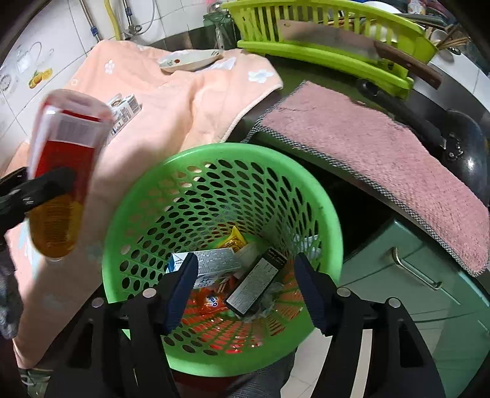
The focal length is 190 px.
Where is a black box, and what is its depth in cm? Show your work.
Position in the image: (255, 283)
Endpoints: (246, 274), (266, 289)
Span in the image = √((266 − 246)² + (289 − 274)²) = 25 px
Actual span ≈ 4.0 cm
Depth = focal length × actual span ÷ span in the image = 190 × 4.0 ÷ 25 = 30.4 cm
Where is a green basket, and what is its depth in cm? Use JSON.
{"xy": [331, 220], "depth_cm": 16.5}
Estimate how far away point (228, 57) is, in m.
0.379
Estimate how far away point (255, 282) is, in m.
0.288
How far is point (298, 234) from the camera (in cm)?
25.0
